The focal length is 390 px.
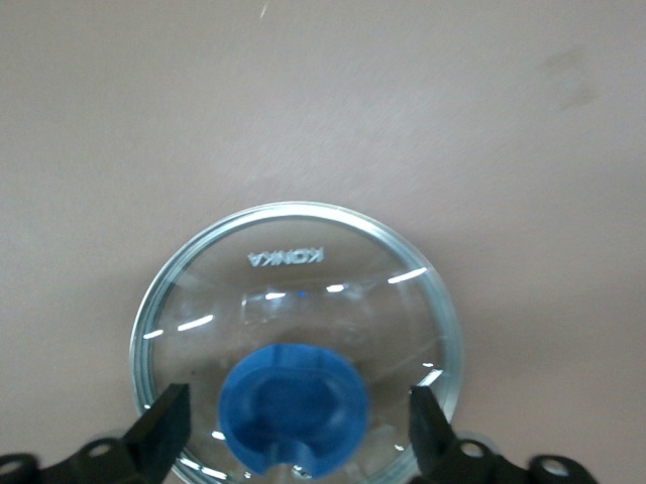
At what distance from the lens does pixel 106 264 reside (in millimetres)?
207

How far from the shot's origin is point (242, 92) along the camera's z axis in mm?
200

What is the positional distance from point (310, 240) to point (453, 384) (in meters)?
0.11

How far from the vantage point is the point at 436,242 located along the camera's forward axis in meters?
0.21

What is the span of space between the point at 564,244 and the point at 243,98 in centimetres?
18.7

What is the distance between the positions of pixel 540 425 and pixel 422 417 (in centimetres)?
13.5

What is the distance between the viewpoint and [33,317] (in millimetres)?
209

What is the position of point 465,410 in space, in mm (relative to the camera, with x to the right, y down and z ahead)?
(78, 92, 217)

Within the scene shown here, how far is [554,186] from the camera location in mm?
206

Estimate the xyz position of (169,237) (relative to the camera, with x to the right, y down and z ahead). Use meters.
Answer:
(-0.083, -0.005, 0.206)

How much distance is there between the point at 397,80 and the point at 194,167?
0.375ft

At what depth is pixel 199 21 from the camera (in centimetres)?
19.7

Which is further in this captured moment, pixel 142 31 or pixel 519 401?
pixel 519 401

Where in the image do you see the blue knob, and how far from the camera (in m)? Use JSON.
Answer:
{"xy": [295, 408], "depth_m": 0.177}

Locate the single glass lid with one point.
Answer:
[304, 292]

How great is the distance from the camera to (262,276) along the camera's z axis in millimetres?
206

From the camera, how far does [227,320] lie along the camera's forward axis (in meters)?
0.21
